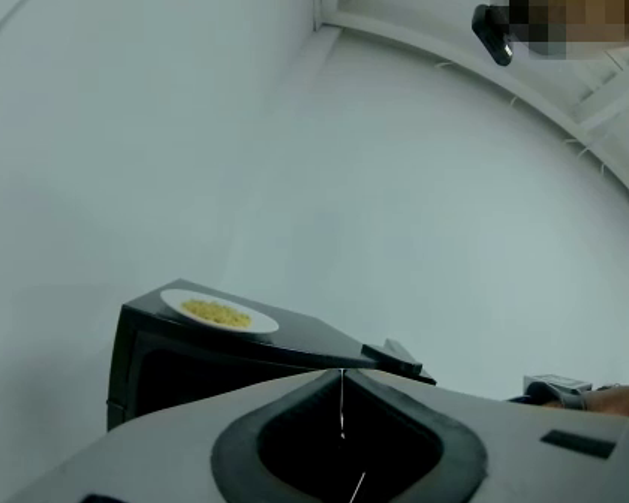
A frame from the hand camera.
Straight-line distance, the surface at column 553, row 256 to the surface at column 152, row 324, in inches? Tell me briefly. About 70.2 in apart.
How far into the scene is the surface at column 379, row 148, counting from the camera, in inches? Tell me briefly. 42.1 in, roughly.
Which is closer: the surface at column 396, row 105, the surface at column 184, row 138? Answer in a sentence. It looks like the surface at column 184, row 138 is nearer.
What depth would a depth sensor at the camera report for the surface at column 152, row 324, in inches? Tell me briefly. Maybe 7.5 in.
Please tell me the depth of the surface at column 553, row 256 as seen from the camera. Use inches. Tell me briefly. Looks like 37.2 in.
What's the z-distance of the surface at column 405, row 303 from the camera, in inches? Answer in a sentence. The camera is 37.9 in from the surface at column 405, row 303.
